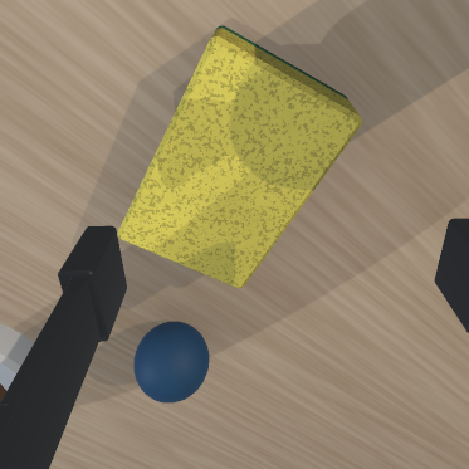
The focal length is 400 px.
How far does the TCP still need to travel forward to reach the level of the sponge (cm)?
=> Roughly 5.6 cm
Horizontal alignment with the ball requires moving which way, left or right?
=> Left
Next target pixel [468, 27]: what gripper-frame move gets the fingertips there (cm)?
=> Right 8.1 cm, up 5.2 cm and forward 8.1 cm
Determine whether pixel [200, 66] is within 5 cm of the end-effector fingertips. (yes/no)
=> No
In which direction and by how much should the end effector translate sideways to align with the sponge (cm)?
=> Left 1.2 cm
